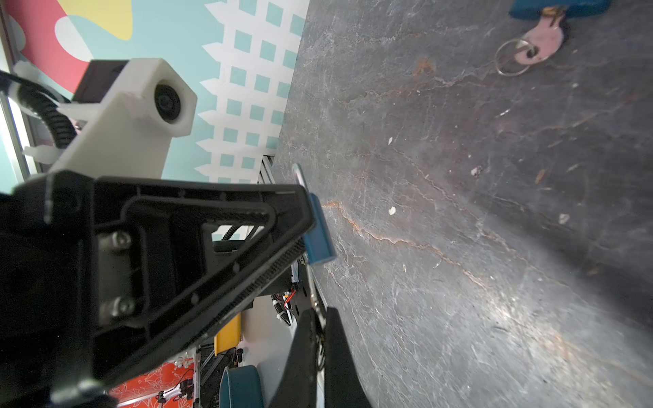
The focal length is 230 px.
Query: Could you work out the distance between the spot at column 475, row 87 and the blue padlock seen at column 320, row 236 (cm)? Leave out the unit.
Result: 13.9
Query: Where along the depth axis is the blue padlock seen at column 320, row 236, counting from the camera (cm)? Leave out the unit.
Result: 9.6
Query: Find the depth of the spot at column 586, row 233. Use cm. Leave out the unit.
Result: 10.3
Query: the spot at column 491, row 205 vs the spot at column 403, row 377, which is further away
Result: spot at column 403, row 377
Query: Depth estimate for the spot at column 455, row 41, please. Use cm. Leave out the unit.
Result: 16.0
